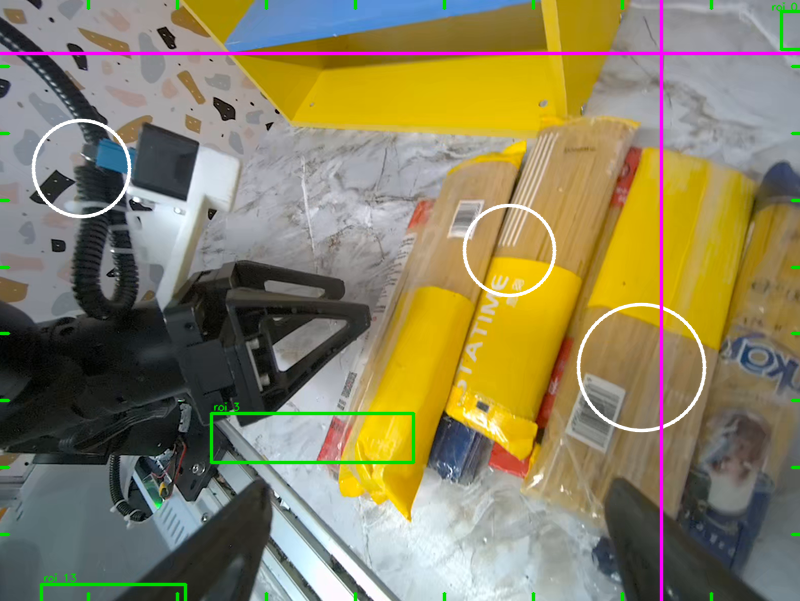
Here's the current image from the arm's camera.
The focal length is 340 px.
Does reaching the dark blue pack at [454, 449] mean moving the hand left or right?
Right, that's it.
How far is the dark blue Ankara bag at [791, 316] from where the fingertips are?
It measures 241 millimeters.
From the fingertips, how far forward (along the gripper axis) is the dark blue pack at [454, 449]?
It's 123 millimeters.
